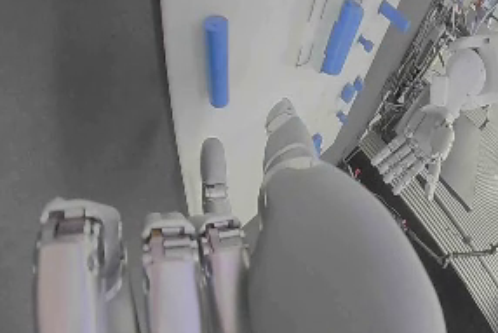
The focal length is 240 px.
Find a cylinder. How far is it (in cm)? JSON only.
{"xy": [216, 60], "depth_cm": 12.8}
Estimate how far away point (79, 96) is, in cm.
9.2
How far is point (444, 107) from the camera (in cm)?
38.2
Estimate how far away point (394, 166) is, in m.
0.497
